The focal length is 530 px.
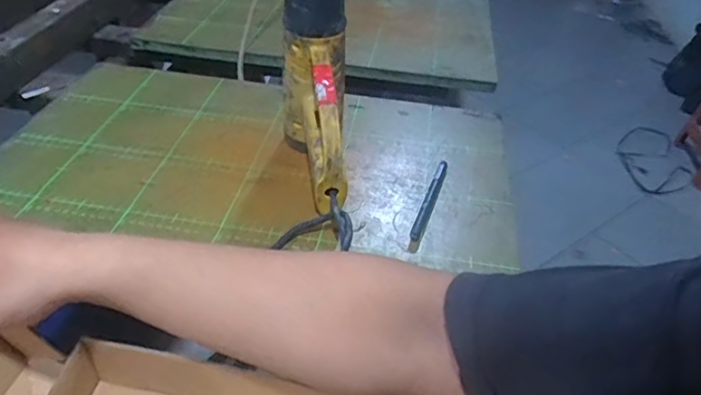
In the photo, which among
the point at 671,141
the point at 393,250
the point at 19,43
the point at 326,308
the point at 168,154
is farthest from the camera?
the point at 671,141

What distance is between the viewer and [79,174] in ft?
2.01

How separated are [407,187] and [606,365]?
0.41 metres

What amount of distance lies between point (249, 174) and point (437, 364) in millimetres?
383

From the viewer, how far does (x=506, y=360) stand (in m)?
0.25

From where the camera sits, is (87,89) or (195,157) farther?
(87,89)

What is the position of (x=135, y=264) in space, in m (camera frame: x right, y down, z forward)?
(-0.120, 0.038, 0.297)

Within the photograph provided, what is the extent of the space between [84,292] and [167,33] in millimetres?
758

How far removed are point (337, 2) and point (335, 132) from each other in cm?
14.9

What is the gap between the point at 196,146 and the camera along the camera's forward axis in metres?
0.65

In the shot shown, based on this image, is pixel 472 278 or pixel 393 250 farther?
pixel 393 250

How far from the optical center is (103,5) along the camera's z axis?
0.96 metres

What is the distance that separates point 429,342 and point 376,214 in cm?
29.6

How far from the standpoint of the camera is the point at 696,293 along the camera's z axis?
211mm

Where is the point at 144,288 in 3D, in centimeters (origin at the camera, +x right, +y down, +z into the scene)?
(-11.5, 5.1, 29.6)

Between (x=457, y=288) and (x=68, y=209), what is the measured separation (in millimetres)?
440

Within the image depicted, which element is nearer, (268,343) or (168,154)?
(268,343)

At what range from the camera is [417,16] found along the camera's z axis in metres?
1.15

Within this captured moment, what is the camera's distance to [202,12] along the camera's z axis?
1.02 meters

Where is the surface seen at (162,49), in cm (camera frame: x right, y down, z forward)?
(-31.7, -25.0, 89.5)

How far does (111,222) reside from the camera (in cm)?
55.3

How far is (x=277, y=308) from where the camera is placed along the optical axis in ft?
0.96

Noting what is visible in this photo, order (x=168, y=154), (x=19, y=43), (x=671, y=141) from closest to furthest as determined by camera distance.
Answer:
(x=168, y=154) → (x=19, y=43) → (x=671, y=141)
